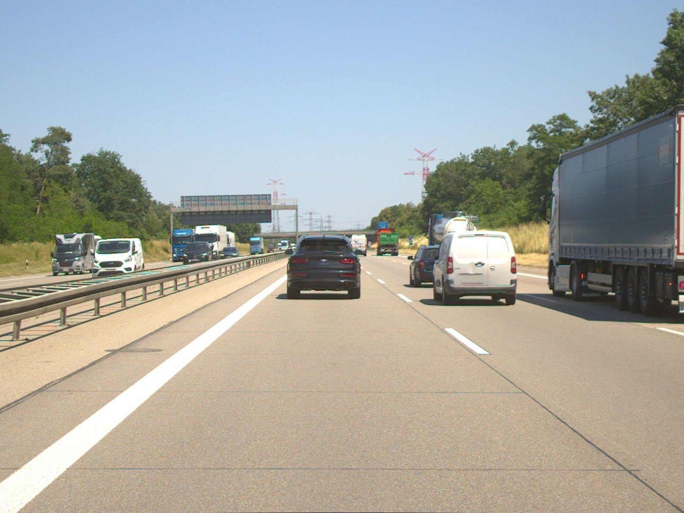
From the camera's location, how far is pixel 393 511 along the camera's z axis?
27.6 feet

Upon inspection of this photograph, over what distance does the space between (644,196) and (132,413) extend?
791 inches

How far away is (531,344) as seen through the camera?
73.1 ft

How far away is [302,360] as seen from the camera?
18.9 metres

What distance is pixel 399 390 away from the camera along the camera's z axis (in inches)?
599

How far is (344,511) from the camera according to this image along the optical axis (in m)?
8.30

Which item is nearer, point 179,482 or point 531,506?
point 531,506

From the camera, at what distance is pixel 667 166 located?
1156 inches

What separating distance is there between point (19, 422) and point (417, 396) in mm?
4157

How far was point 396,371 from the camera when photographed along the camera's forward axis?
57.5 feet

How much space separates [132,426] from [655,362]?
8750 mm

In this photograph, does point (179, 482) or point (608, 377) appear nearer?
point (179, 482)

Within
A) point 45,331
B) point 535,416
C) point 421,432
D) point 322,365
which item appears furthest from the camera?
point 45,331

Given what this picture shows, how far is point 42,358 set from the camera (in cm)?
1923

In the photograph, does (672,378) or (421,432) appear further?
(672,378)

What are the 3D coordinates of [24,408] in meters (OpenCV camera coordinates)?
(-2.93, 1.39, 13.50)

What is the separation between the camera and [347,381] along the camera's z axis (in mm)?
16064

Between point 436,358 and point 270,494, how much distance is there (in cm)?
1072

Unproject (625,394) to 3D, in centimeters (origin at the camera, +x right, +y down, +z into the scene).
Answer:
(290, 140, 1499)

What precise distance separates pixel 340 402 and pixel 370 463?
3848 mm

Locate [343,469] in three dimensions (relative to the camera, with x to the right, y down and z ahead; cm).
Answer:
(1, 143, 987)

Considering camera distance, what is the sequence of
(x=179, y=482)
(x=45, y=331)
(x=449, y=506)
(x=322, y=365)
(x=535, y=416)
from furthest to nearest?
(x=45, y=331) > (x=322, y=365) > (x=535, y=416) > (x=179, y=482) > (x=449, y=506)

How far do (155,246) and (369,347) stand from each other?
4983cm
